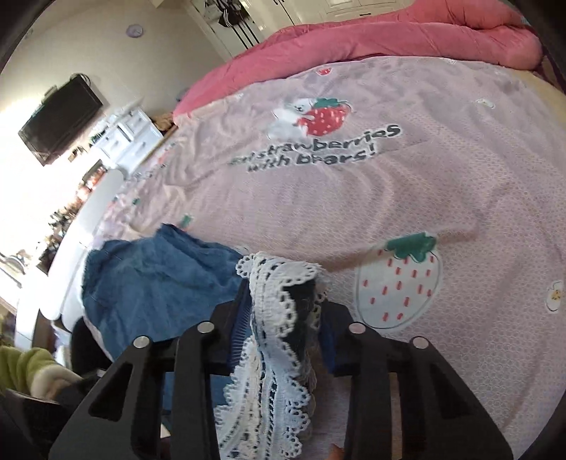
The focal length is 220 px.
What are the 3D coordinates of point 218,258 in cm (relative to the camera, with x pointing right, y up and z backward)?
(-6.1, -2.5, -20.4)

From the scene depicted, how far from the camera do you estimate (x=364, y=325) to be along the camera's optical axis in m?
0.076

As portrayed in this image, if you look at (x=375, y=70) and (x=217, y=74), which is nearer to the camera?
(x=375, y=70)

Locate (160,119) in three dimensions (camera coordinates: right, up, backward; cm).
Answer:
(-108.9, 102.4, -154.5)

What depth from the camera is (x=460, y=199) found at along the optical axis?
12.7 centimetres

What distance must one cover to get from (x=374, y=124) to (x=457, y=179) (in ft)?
0.435

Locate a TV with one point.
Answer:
(61, 116)

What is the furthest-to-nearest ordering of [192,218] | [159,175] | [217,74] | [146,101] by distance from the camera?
[146,101] → [217,74] → [159,175] → [192,218]

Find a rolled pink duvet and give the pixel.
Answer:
(388, 39)

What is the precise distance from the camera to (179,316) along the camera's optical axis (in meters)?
0.191

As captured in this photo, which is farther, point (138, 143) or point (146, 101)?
point (146, 101)

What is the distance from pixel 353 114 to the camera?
0.263 metres

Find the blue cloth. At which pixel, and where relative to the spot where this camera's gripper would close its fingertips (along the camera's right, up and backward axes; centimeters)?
[159,280], offset (-15.6, -2.3, -11.2)

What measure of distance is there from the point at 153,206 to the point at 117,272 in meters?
0.181

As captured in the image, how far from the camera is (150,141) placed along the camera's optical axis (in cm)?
147.7

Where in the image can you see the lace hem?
[272, 318]

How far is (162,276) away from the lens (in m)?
0.240

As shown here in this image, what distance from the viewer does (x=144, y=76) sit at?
1.551m

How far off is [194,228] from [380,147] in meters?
0.259

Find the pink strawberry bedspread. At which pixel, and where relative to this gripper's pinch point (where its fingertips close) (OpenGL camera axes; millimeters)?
(407, 183), offset (107, 79, -31)

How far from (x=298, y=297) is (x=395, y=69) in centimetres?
45.6

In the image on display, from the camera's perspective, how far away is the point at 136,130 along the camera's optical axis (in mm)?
1337
